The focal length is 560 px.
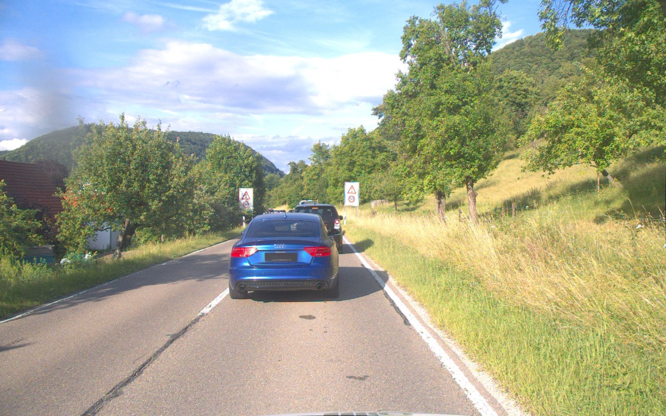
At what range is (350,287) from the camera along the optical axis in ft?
34.7

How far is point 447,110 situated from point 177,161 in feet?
41.6

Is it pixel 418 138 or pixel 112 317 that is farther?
pixel 418 138

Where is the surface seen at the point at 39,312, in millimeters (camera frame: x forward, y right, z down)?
(8914, -4763, 1633)

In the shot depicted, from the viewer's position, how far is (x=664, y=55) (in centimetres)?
858

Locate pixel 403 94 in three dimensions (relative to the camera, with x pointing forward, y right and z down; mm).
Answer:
(27283, 3195, -5131)

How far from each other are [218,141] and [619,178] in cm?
4099

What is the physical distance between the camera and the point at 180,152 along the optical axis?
29456 mm

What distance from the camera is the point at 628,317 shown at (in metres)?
5.78

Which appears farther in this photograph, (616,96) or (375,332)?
(616,96)

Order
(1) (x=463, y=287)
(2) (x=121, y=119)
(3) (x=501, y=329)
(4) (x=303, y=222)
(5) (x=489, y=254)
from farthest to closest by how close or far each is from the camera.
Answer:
(2) (x=121, y=119), (5) (x=489, y=254), (1) (x=463, y=287), (4) (x=303, y=222), (3) (x=501, y=329)

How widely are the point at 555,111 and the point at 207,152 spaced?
41.2 m

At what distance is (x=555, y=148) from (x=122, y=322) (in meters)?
18.3

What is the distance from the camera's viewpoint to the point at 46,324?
7.82 m

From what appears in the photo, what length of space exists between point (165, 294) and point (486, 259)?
232 inches

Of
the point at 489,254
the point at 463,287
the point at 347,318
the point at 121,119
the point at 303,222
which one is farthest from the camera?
the point at 121,119

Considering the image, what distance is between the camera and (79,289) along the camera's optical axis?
11.4 meters

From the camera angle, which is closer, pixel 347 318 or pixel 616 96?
pixel 347 318

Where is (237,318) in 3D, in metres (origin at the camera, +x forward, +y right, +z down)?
(7.73, -1.39, 1.50)

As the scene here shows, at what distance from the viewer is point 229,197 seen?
50576 millimetres

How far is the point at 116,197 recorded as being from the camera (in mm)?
24976

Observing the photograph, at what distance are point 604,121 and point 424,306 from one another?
14487 mm

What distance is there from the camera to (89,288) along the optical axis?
11.7m
